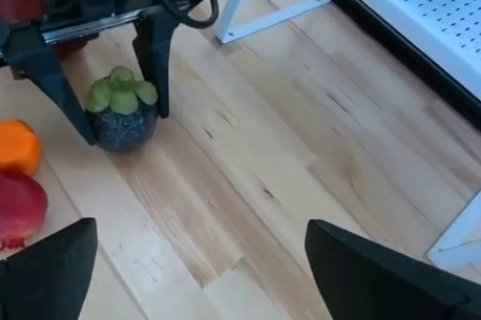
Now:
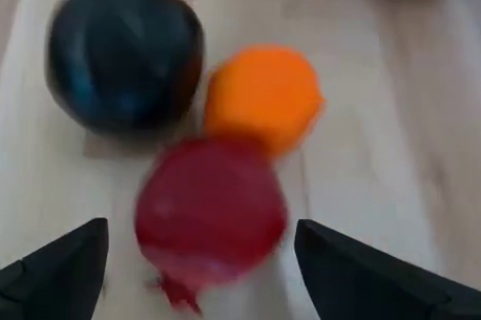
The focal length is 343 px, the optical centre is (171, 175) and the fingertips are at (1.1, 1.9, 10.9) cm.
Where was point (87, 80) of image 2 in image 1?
out of view
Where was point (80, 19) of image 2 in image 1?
out of view
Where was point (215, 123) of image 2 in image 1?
out of view
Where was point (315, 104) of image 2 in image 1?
[34, 139]
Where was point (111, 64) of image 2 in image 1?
out of view
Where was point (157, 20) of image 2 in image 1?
out of view
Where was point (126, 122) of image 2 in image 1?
out of view
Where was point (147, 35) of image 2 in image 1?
out of view
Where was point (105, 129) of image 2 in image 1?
out of view
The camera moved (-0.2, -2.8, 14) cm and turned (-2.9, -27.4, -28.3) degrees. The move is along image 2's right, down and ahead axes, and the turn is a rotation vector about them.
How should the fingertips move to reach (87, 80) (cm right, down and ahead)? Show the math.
Match in image 1: out of view, so can't triangulate
Estimated depth ≈ 10.4 cm
Right of the camera = (x - centre x) × depth / focal length = (87 - 171) × 10.4 / 343 = -2.5 cm
Down from the camera = (y - centre y) × depth / focal length = (80 - 175) × 10.4 / 343 = -2.9 cm
Offset = (right, down, depth) - fingertips = (-2.5, -2.9, 10.4) - (1.1, 1.9, 10.9) = (-3.6, -4.8, -0.5) cm
Between the fingers? no
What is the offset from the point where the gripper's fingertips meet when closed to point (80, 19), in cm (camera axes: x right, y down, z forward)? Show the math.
Match in image 1: out of view, so can't triangulate
Estimated depth ≈ 10.2 cm
Right of the camera = (x - centre x) × depth / focal length = (80 - 171) × 10.2 / 343 = -2.7 cm
Down from the camera = (y - centre y) × depth / focal length = (19 - 175) × 10.2 / 343 = -4.6 cm
Offset = (right, down, depth) - fingertips = (-2.7, -4.6, 10.2) - (1.1, 1.9, 10.9) = (-3.8, -6.5, -0.7) cm
Between the fingers? no
